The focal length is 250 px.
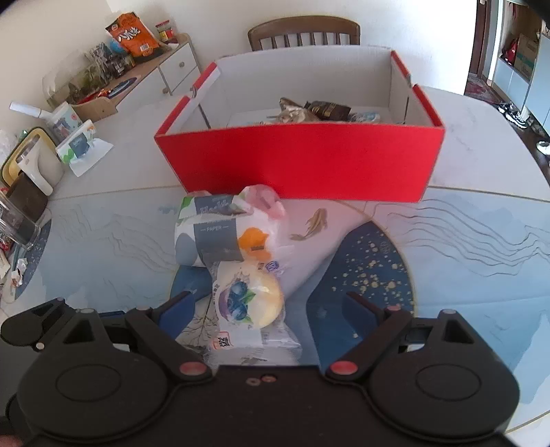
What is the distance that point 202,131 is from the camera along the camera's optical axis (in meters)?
0.218

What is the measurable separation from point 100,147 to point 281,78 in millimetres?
436

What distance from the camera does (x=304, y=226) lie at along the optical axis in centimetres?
27.4

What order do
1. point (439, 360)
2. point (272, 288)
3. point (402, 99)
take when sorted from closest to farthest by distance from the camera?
point (439, 360), point (272, 288), point (402, 99)

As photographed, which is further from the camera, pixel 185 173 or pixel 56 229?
pixel 56 229

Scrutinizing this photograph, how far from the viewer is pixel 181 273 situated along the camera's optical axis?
10.73 inches

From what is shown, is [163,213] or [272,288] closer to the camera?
[272,288]

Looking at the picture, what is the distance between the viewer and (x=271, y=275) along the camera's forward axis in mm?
214

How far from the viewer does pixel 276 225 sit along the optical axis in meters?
0.236

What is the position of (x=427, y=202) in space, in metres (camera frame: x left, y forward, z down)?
(-0.186, 0.260, -0.039)

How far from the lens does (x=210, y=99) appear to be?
33.8 centimetres

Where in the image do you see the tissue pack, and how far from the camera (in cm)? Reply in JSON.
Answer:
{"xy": [220, 237], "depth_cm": 23.9}

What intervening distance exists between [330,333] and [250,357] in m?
0.074

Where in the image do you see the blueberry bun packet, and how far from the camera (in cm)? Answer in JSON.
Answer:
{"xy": [249, 301], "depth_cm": 19.6}

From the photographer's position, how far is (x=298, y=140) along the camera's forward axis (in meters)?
0.213

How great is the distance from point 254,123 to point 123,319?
383 millimetres

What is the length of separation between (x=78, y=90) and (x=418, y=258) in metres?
1.100

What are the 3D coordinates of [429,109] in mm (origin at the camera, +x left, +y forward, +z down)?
(-156, 191, -122)

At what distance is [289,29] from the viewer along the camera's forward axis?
799 millimetres

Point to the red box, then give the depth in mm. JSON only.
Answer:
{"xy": [299, 158], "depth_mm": 234}
